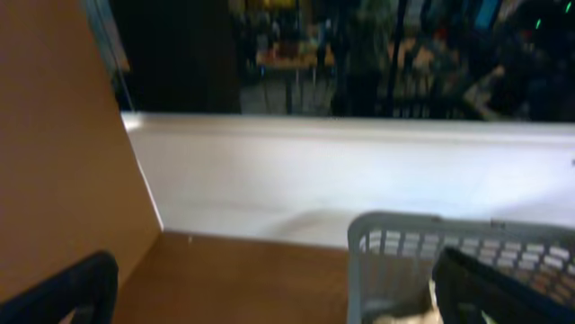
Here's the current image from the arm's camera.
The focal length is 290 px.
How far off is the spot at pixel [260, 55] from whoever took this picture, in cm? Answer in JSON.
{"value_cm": 85.1}
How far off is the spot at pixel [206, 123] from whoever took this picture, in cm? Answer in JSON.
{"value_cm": 73.6}
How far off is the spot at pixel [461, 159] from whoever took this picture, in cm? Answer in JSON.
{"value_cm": 65.2}
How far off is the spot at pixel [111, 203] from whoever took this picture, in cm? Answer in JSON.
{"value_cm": 73.5}
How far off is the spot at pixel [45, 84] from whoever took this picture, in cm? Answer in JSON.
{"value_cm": 55.2}
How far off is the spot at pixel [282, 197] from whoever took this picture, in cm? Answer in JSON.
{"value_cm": 80.3}
